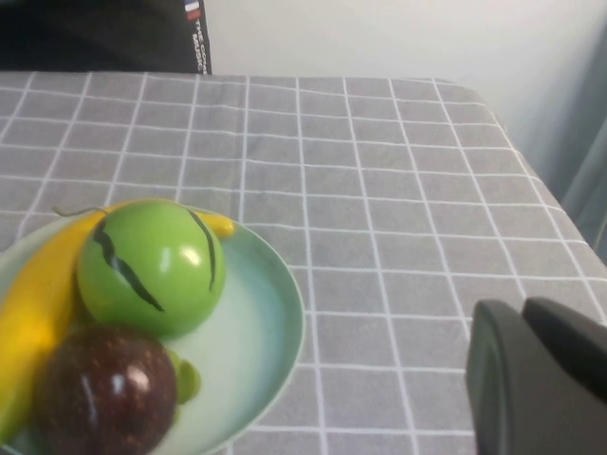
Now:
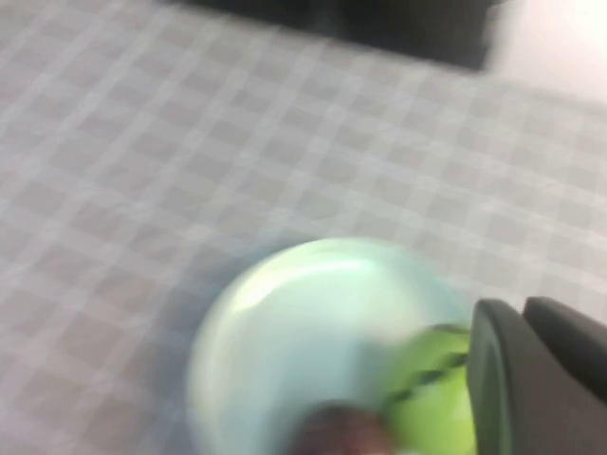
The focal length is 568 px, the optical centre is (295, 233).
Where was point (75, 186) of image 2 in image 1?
out of view
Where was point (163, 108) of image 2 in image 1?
out of view
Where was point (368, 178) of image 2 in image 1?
[146, 137]
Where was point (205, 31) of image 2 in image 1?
out of view
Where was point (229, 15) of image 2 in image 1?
out of view
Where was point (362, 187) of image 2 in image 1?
[142, 145]
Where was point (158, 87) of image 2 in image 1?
out of view
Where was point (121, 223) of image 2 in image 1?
out of view
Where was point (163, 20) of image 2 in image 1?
out of view
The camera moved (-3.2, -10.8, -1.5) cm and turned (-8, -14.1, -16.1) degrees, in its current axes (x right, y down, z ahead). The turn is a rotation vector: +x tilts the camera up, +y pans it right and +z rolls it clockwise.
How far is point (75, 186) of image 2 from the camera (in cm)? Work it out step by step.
In image 1: out of view, so can't triangulate
Estimated depth: about 43.8 cm
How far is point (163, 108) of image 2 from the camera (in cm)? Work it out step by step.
In image 1: out of view, so can't triangulate
Estimated depth: about 48.4 cm
